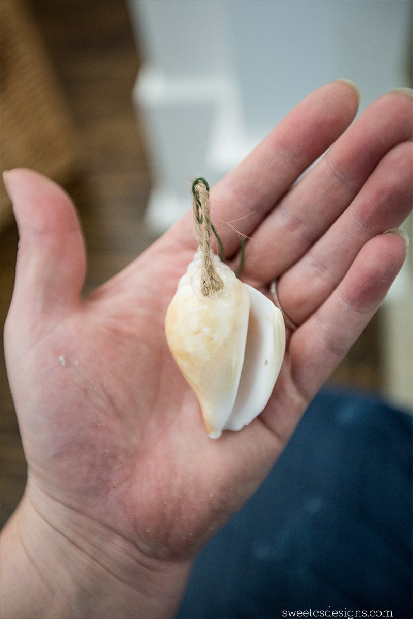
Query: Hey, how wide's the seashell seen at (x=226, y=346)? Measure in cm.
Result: 4 cm
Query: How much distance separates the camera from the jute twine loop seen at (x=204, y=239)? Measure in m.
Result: 0.25 m
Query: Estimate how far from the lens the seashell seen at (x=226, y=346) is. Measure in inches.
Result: 10 in
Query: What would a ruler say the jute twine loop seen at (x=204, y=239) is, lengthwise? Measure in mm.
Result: 39 mm
